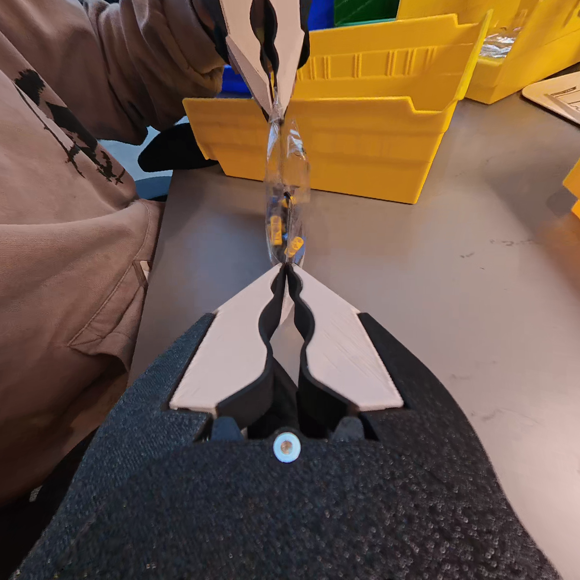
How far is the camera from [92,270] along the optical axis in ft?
0.761

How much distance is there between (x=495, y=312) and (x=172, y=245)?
1.077 ft

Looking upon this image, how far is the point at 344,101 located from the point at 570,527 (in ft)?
0.989

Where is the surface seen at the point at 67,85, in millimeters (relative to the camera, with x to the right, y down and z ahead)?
(-276, -255, 303)

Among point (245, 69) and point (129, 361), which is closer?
point (245, 69)

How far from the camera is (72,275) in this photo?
8.50 inches

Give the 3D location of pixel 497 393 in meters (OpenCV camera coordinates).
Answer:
(0.134, 0.067, 0.157)

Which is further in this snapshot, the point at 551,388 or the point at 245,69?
the point at 245,69

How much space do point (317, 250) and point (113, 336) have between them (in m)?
0.211

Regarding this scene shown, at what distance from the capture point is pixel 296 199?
148 millimetres

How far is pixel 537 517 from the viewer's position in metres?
0.125

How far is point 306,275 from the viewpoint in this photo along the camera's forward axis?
0.395ft

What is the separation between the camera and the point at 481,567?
0.038m

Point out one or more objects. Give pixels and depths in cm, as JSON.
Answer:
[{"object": "yellow bin", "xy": [361, 141], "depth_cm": 22.7}]

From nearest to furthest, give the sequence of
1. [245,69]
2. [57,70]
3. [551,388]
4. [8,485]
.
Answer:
[551,388], [245,69], [8,485], [57,70]

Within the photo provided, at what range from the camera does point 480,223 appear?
0.767 ft

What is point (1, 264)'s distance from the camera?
16.7cm

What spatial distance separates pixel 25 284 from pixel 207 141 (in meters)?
0.249
